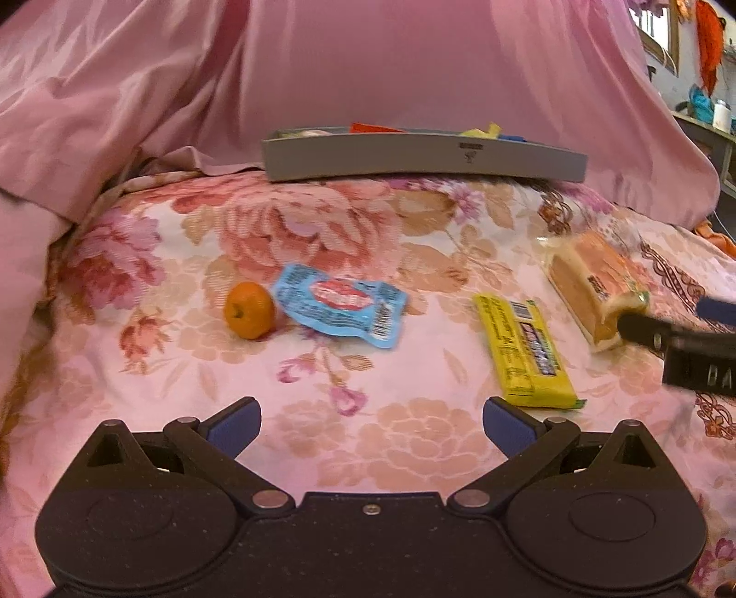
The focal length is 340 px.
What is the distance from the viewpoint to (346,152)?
0.261 meters

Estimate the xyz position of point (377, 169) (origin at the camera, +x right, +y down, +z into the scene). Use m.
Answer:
(0.005, -0.126, 0.275)

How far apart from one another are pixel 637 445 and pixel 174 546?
112 millimetres

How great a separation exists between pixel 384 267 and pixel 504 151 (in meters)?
0.166

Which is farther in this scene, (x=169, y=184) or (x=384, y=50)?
(x=384, y=50)

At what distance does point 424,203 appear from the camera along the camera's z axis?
28.2cm

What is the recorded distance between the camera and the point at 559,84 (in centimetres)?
47.3

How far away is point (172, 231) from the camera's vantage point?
230 millimetres

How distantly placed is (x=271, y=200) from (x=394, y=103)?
14.40 inches

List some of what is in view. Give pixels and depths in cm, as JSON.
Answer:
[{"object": "yellow bar", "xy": [524, 352], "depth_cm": 20.1}]

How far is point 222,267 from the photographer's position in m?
0.239

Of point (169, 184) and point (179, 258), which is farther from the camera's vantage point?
point (169, 184)

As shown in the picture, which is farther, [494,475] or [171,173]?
[171,173]

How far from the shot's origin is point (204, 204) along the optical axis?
240 mm

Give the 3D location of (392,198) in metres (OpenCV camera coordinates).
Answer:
(0.017, -0.098, 0.274)

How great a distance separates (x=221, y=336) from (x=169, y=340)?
0.126ft

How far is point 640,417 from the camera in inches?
6.24

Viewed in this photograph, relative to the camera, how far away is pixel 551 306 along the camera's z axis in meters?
0.267
